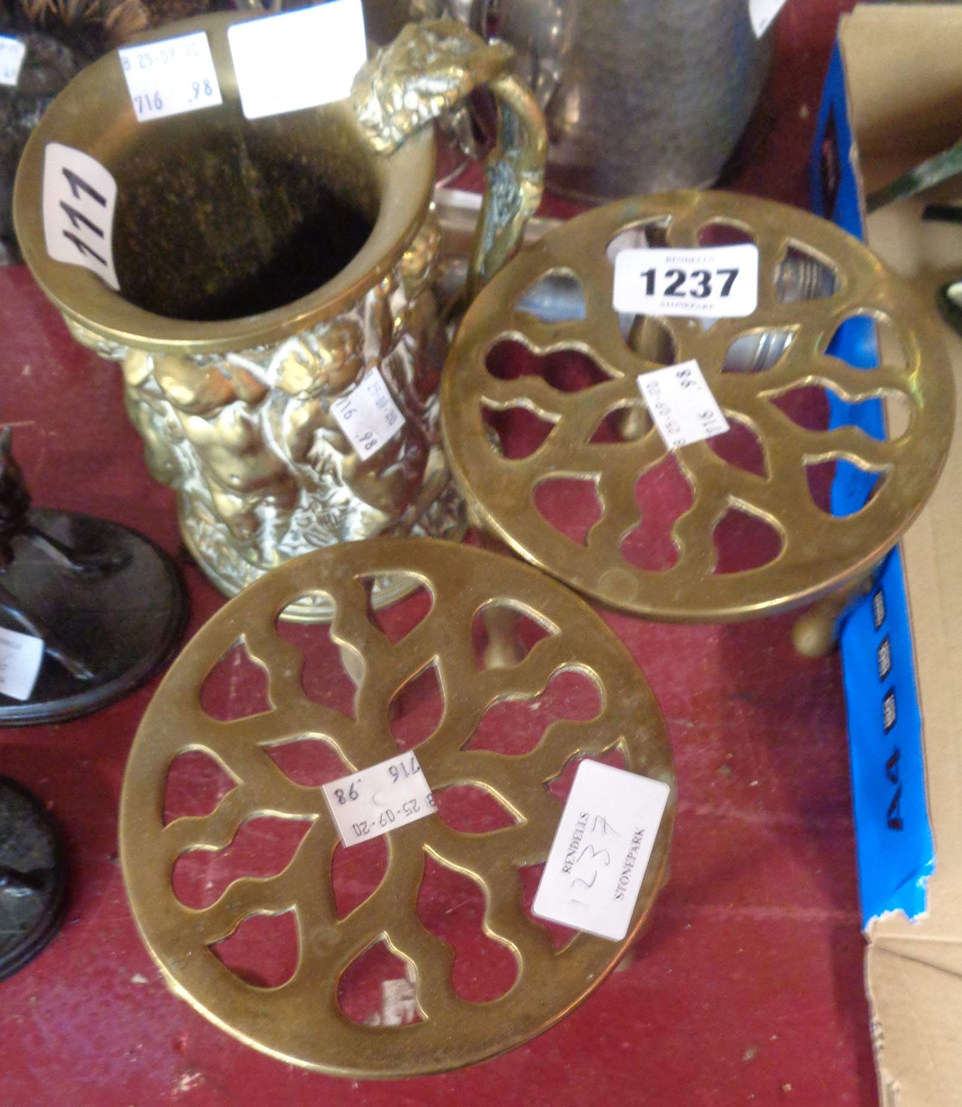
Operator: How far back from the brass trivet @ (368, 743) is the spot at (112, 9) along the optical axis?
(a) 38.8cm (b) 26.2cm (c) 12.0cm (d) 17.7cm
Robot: d
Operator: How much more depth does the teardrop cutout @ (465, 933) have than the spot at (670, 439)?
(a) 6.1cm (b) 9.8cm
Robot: a
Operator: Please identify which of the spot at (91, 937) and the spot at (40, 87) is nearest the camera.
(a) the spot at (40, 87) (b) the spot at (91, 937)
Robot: b
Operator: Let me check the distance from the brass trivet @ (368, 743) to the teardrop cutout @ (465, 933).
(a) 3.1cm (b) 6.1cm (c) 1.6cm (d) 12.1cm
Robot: d
